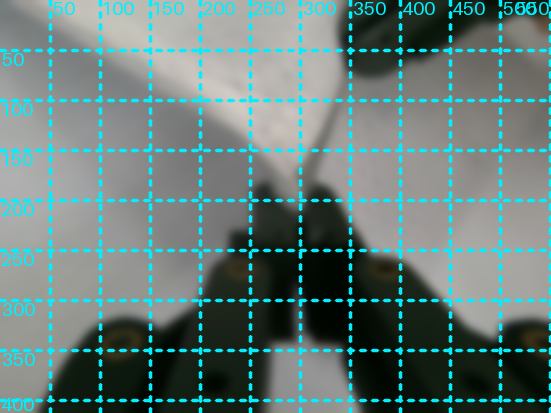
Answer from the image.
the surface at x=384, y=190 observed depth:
16.1 cm
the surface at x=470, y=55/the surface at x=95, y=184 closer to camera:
the surface at x=95, y=184
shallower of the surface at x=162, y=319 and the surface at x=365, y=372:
the surface at x=365, y=372
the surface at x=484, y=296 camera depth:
17.3 cm
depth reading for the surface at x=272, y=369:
11.9 cm
